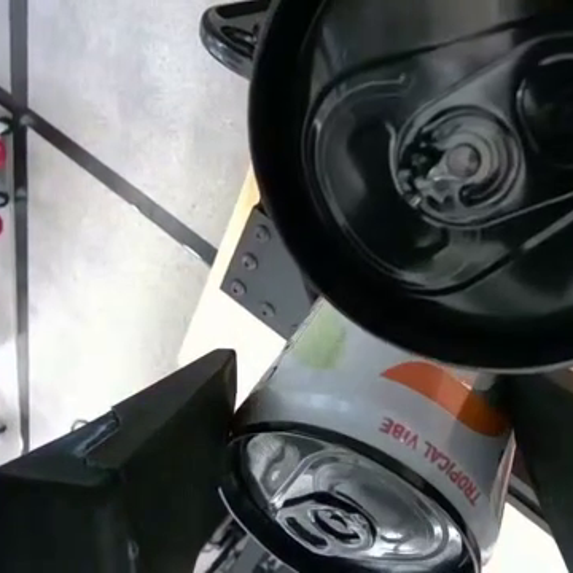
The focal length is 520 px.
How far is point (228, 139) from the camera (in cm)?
127.3
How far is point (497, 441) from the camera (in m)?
0.094
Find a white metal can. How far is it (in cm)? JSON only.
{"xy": [371, 446], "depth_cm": 8.0}
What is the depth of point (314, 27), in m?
0.058
